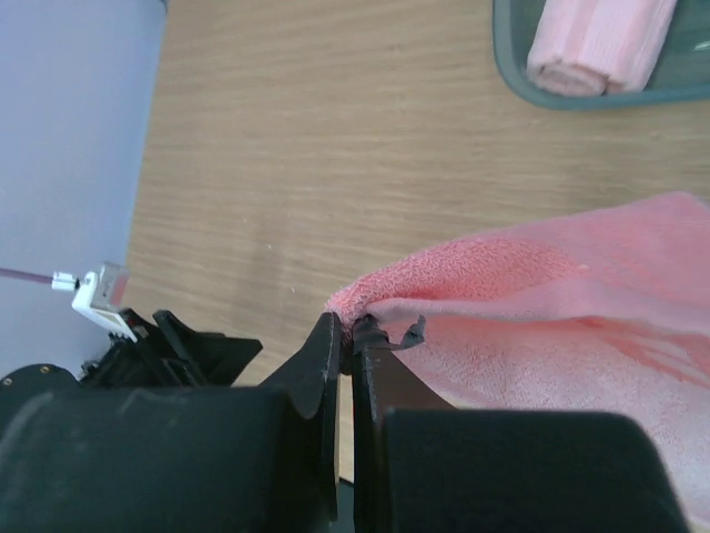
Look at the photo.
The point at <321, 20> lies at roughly 23.9 in from the camera.
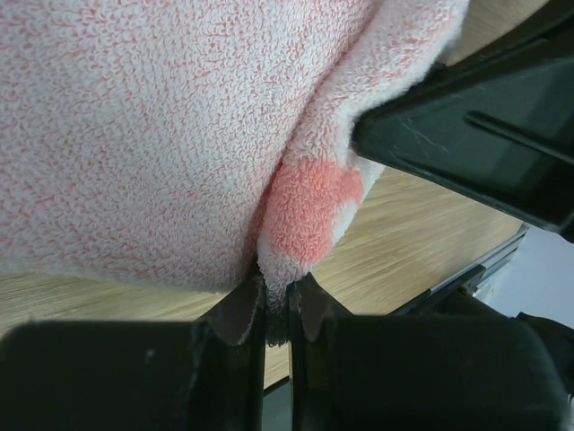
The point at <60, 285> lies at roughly 4.1 in from the camera.
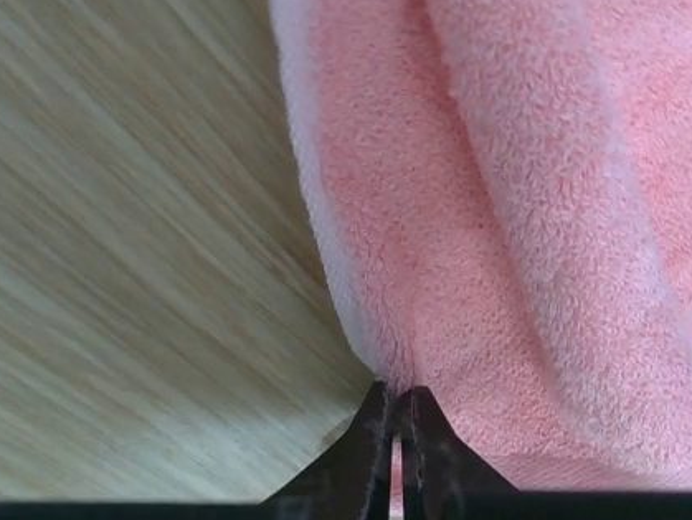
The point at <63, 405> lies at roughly 5.1 in from the camera.
